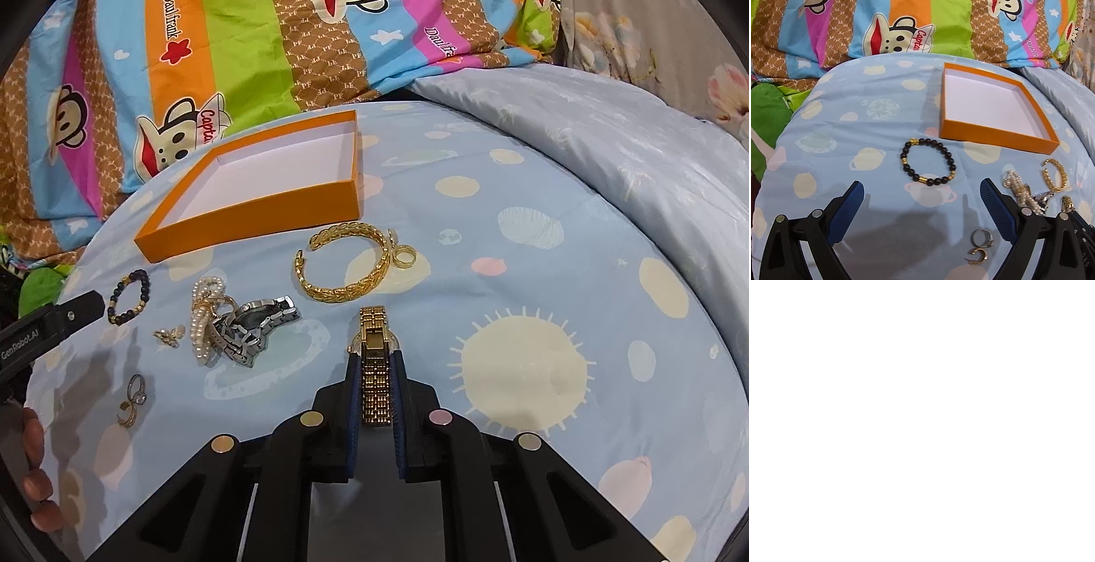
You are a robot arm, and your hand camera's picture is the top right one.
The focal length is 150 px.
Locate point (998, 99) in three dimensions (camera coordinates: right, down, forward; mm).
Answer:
(162, -86, 290)

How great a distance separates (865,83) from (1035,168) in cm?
33.9

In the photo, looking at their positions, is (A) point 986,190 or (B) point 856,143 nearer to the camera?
(A) point 986,190

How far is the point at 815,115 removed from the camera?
208 millimetres

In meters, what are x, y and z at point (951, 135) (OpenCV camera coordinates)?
(0.038, -0.006, 0.196)

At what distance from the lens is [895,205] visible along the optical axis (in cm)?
14.0

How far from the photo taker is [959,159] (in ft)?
0.60

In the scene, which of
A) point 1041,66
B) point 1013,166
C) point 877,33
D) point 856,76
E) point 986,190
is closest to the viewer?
point 986,190

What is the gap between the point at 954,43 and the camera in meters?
0.41

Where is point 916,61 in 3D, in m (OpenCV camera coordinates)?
(-0.016, -0.204, 0.362)

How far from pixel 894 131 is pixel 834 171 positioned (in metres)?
0.10

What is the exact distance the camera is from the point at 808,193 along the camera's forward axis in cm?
12.9

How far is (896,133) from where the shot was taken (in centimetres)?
20.1

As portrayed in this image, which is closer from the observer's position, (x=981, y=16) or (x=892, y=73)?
(x=892, y=73)

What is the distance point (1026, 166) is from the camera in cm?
18.2

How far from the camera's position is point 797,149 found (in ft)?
0.53

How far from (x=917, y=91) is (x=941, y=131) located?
0.375 ft

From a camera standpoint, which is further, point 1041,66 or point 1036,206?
point 1041,66

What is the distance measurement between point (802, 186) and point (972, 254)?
0.20 meters

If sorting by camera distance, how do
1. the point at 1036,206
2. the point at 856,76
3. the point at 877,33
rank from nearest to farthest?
the point at 1036,206 < the point at 856,76 < the point at 877,33

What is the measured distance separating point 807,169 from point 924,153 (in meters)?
0.15

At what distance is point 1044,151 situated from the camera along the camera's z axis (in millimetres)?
194

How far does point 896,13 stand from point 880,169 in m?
0.44
